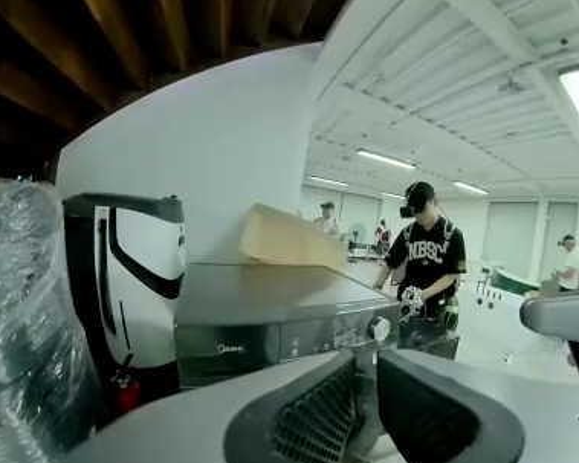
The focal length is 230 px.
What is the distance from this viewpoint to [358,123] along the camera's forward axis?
10.326ft

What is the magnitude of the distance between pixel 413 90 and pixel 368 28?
1.191 metres

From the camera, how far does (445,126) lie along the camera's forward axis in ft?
8.271

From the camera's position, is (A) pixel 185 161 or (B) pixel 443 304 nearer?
(B) pixel 443 304

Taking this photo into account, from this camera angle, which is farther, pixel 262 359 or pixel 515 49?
pixel 515 49

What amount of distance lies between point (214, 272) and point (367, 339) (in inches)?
21.44

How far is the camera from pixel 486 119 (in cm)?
196.4

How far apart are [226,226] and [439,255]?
137.2 cm

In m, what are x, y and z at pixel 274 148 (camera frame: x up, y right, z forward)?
(0.590, -0.125, 1.665)

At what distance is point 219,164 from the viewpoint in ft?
5.138

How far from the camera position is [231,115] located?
60.69 inches

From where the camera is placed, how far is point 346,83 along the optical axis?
2289 millimetres

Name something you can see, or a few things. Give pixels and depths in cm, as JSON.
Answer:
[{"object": "washing machine", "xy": [277, 324], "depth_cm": 46.4}]

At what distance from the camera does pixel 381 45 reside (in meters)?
1.549

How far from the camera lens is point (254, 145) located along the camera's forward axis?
5.309 feet

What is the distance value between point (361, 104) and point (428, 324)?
2426mm

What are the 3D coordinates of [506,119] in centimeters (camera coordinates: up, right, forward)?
(139.3, 241.1, 177.1)

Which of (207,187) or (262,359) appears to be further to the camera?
(207,187)
